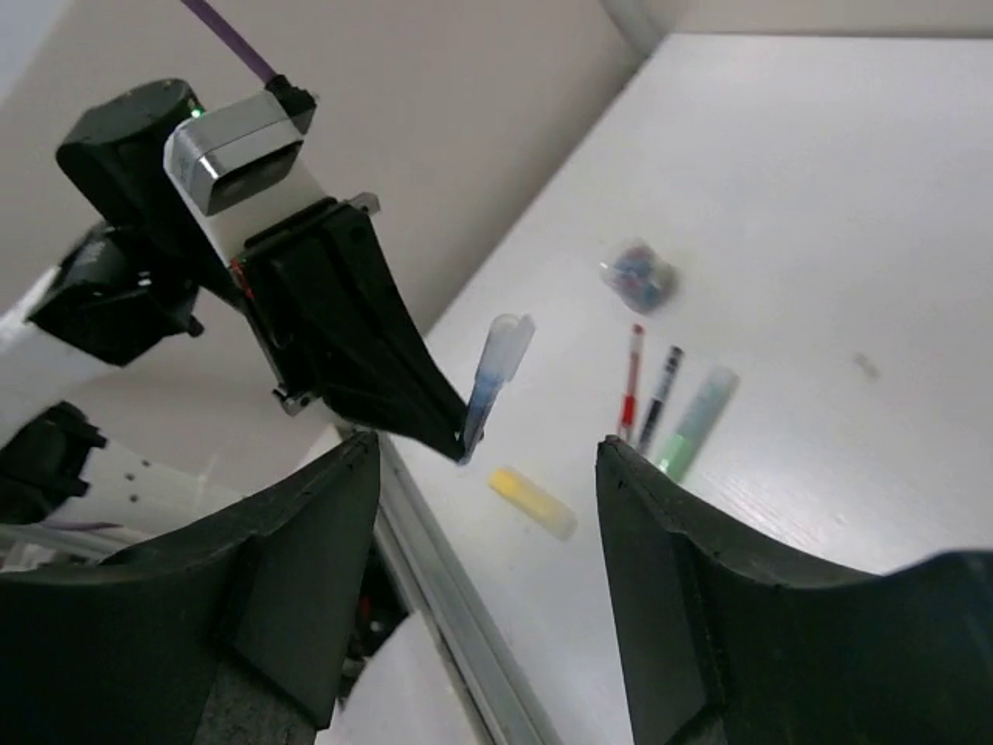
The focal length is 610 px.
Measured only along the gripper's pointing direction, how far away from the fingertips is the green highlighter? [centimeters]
25.5 cm
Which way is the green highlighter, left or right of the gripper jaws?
right
